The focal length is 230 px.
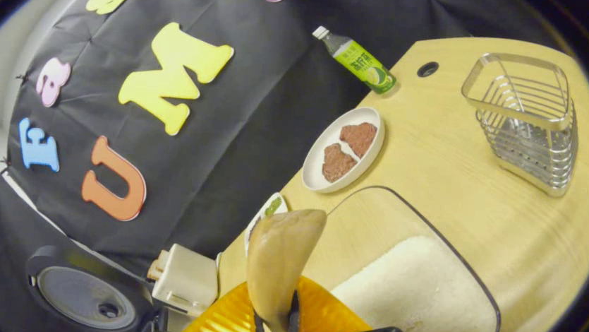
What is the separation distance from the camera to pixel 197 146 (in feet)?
2.06

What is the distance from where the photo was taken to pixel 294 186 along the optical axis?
552 millimetres

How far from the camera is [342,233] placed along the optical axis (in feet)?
1.02

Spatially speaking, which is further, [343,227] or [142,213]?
[142,213]

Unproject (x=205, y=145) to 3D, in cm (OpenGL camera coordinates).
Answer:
(-25.9, 7.4, -63.0)

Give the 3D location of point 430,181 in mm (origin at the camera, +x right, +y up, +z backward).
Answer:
(166, -16, -239)

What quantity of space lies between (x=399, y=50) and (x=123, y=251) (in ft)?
4.30

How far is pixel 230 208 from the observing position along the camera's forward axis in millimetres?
695

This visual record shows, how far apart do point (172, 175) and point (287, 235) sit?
2.195 ft

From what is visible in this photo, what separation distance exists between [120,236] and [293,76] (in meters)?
0.88

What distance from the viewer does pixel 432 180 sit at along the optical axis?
237 mm

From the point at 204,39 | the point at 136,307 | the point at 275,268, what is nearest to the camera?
the point at 275,268

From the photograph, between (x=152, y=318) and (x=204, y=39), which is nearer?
(x=152, y=318)

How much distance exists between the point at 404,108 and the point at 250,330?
1.408ft

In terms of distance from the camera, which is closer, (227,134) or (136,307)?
(136,307)

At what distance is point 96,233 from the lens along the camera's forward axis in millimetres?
606

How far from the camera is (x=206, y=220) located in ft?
2.27

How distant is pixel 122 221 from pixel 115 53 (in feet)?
2.27

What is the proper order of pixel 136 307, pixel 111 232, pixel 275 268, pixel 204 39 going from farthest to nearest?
1. pixel 111 232
2. pixel 204 39
3. pixel 136 307
4. pixel 275 268

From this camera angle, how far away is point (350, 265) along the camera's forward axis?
0.826 ft

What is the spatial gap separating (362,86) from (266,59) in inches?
11.62

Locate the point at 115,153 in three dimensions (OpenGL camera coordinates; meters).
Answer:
(-0.589, 0.065, -0.581)

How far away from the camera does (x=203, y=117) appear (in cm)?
60.8
